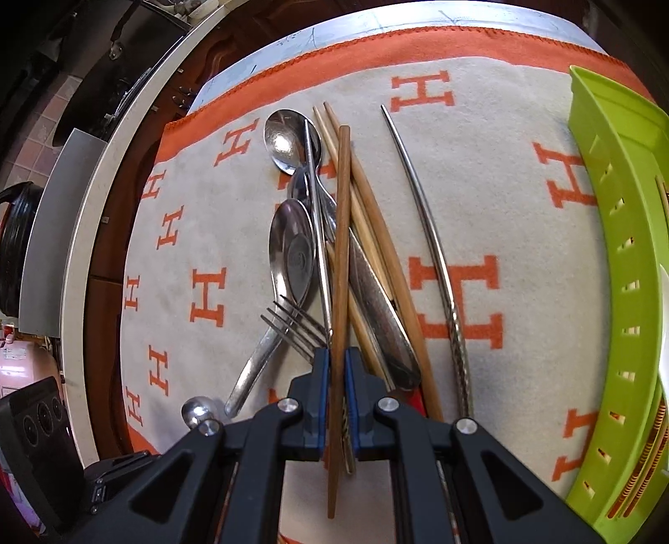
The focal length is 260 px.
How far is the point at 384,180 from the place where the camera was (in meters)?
0.135

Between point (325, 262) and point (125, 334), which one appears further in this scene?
point (125, 334)

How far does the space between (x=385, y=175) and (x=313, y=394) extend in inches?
4.72

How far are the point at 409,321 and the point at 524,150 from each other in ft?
0.398

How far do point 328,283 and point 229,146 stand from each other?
0.184 meters

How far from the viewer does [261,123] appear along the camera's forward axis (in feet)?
0.634

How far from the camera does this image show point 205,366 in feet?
0.563

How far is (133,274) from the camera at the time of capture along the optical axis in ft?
0.828

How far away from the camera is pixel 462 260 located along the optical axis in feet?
0.368

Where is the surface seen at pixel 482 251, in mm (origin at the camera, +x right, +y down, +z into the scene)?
(71, -18, 108)

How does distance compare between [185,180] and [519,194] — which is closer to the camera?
[519,194]

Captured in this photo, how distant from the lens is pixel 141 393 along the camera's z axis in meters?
0.217

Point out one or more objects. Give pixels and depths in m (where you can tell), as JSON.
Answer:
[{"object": "cloth", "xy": [494, 175], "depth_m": 0.109}, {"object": "tray", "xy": [623, 251]}, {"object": "ladle", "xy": [293, 251], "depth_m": 0.138}, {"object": "metal chopstick", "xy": [435, 251], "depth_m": 0.117}, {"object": "spoon", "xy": [289, 140], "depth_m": 0.155}, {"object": "fork", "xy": [293, 322], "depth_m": 0.141}]

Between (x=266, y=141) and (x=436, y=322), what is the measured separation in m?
0.166

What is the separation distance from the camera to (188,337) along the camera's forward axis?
185mm

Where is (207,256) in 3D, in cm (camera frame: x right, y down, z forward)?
(-10.3, -2.5, 18.7)

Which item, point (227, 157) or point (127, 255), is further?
point (127, 255)

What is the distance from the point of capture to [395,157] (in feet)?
0.441
